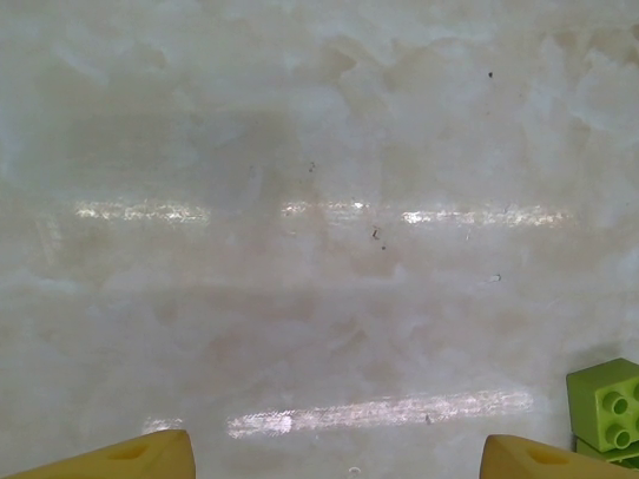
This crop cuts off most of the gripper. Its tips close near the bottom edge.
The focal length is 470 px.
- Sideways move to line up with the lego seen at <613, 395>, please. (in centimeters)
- right by 12.1cm
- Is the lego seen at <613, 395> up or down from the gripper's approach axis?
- down
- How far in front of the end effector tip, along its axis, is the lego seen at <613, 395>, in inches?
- 3.6in
